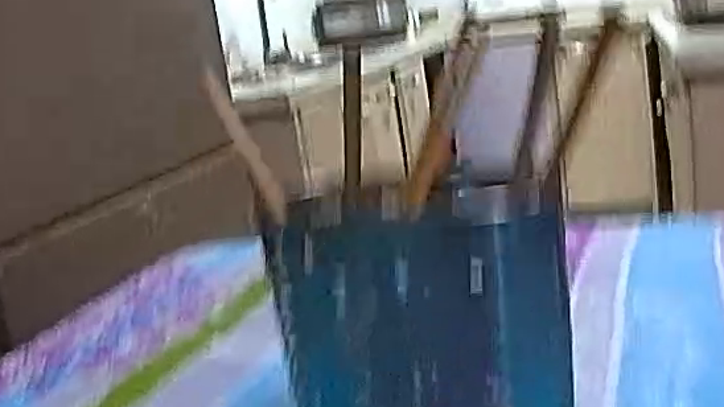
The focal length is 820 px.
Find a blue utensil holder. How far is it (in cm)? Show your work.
Pixel: (431, 332)
Edges: (284, 341), (570, 321)
Size in pixels = √((570 - 284)² + (341 - 321)²) = 287 px
Real size ≈ 13.7 cm
Distance = focal length · real size / size in pixels = 820 · 13.7 / 287 = 39.1 cm
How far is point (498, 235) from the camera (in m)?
0.332
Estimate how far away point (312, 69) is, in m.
2.125
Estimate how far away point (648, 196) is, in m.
2.809
